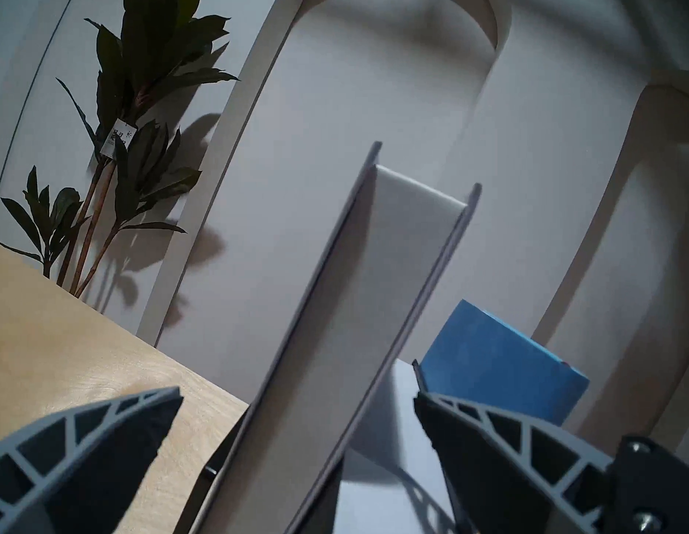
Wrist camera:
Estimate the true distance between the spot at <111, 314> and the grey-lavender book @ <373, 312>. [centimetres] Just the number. 155.6
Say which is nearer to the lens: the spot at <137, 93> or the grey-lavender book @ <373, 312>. grey-lavender book @ <373, 312>
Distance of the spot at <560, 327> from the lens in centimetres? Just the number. 135.0
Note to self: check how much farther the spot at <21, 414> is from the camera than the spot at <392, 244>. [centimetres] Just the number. 14.1
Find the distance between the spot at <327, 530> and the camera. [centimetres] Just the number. 8.8
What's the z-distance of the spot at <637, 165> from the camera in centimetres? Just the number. 130.1
